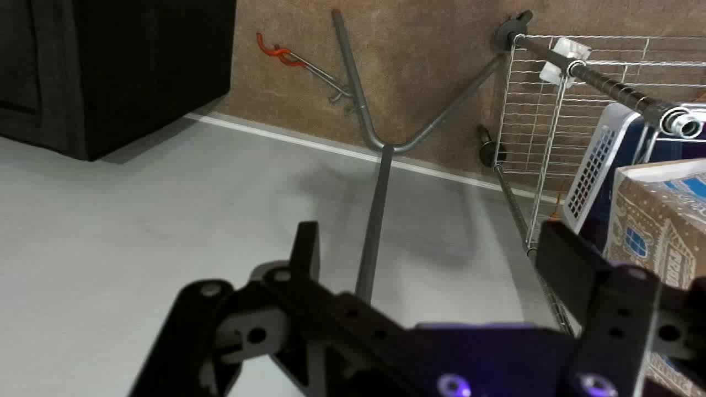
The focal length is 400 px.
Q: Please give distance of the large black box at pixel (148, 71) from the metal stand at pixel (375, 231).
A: 0.705 m
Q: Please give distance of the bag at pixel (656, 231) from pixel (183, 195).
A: 0.986 m
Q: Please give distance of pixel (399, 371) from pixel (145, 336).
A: 0.709 m
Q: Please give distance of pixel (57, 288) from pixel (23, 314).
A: 0.064 m
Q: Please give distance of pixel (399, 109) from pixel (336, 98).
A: 0.234 m
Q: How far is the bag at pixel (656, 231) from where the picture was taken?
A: 0.391 m
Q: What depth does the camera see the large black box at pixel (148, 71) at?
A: 1.004 m
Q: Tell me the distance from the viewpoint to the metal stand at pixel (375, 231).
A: 0.786 m
